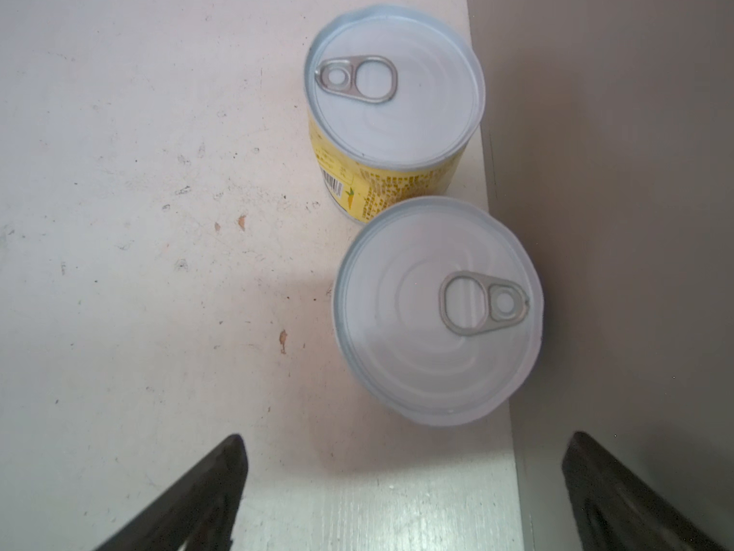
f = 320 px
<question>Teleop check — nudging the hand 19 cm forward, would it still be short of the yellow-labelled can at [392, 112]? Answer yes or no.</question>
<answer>no</answer>
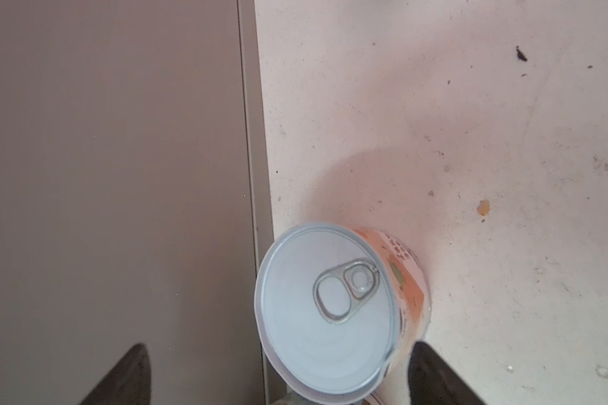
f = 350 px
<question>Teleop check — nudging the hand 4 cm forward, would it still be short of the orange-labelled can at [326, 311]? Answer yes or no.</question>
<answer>yes</answer>
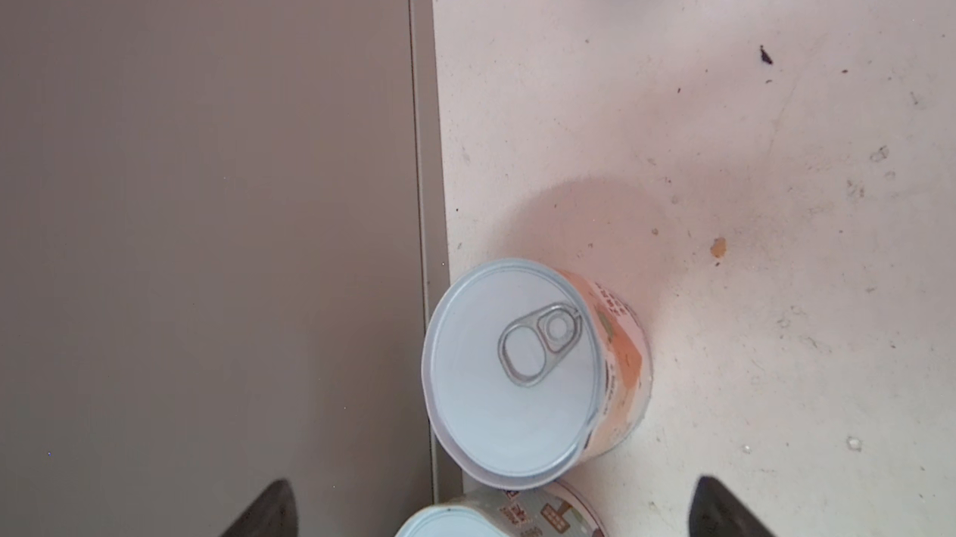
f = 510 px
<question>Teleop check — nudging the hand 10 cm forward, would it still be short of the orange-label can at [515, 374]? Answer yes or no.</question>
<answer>no</answer>
